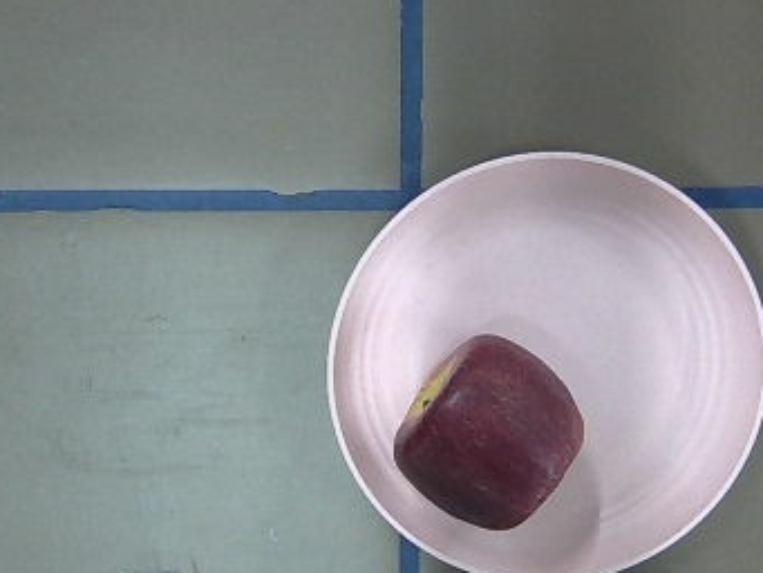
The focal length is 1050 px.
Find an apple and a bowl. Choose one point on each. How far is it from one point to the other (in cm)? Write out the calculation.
Apple: at (488, 433), depth: about 41.6 cm
Bowl: at (569, 254), depth: about 47.8 cm
Gap in the image plane: about 8.7 cm
Depth gap = 47.8 - 41.6 = 6.2 cm
Straight-line distance = sqrt(gap in the image plane^2 + depth gap^2) = sqrt(8.7^2 + 6.2^2) = 10.7 cm
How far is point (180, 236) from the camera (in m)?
0.478
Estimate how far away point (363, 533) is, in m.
0.508
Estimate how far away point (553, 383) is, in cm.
44.0
